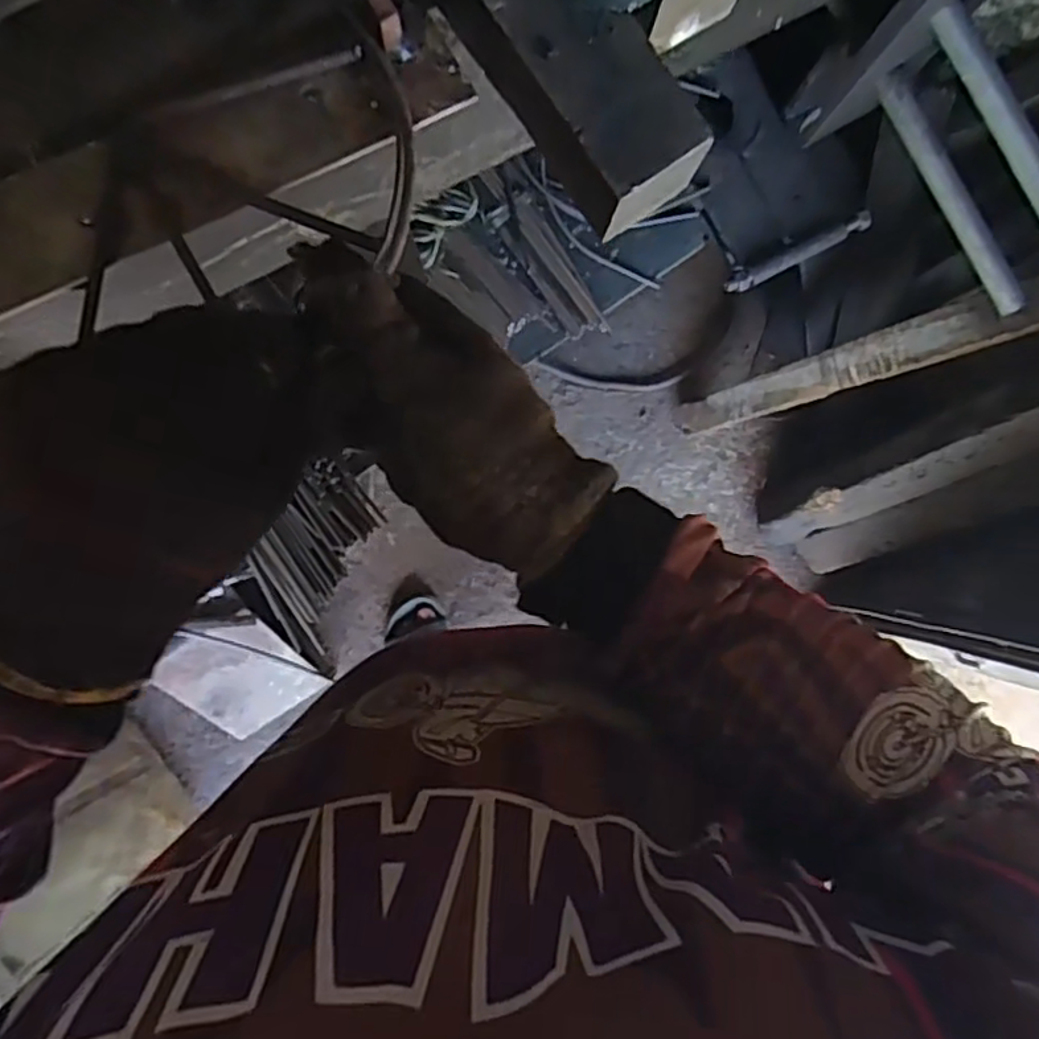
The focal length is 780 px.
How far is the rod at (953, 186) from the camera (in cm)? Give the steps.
Opposite edges: (886, 75), (1015, 314)
Actual span ≈ 25.9 cm
Span in pixels = √((1015 - 886)² + (314 - 75)²) = 272 px
Distance = focal length · actual span / span in pixels = 780 · 25.9 / 272 = 74.3 cm
